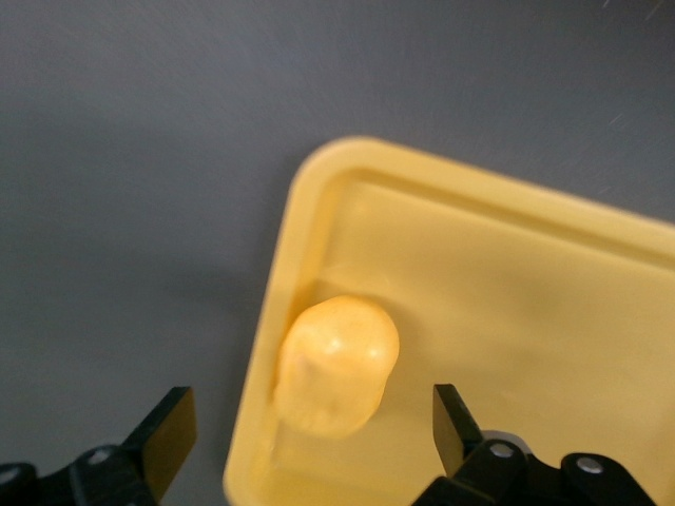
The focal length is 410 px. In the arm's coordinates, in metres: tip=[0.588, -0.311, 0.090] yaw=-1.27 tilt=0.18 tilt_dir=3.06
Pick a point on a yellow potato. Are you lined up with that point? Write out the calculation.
Yellow potato: pixel (339, 363)
Spot straight below the gripper: (326, 358)
Offset right in the image ≈ 0.006 m
Offset up in the image ≈ -0.003 m
Image right, in the arm's axes = (cos(yaw), sin(yaw)) = (cos(-1.27), sin(-1.27)) = (0.296, -0.955)
Image up, in the arm's axes = (-sin(yaw), cos(yaw)) = (0.955, 0.296)
Move = offset right * image right + offset up * image up = 0.006 * (0.296, -0.955) + (-0.003) * (0.955, 0.296) = (-0.001, -0.007) m
Target = tip + move = (0.588, -0.311) + (-0.001, -0.007) = (0.587, -0.318) m
Length of the move = sqrt((-0.001)^2 + (-0.007)^2) = 0.007 m
Lined up (within 0.02 m)? 0.007 < 0.02, so yes
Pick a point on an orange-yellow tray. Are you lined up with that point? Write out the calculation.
Orange-yellow tray: pixel (506, 273)
Spot straight below the gripper: (326, 358)
Offset right in the image ≈ 0.102 m
Offset up in the image ≈ 0.030 m
Image right, in the arm's axes = (cos(yaw), sin(yaw)) = (cos(-1.27), sin(-1.27)) = (0.296, -0.955)
Image up, in the arm's axes = (-sin(yaw), cos(yaw)) = (0.955, 0.296)
Move = offset right * image right + offset up * image up = 0.102 * (0.296, -0.955) + 0.030 * (0.955, 0.296) = (0.059, -0.089) m
Target = tip + move = (0.588, -0.311) + (0.059, -0.089) = (0.647, -0.400) m
Length of the move = sqrt(0.059^2 + (-0.089)^2) = 0.107 m
Lined up (within 0.02 m)? 0.107 >= 0.02, so no
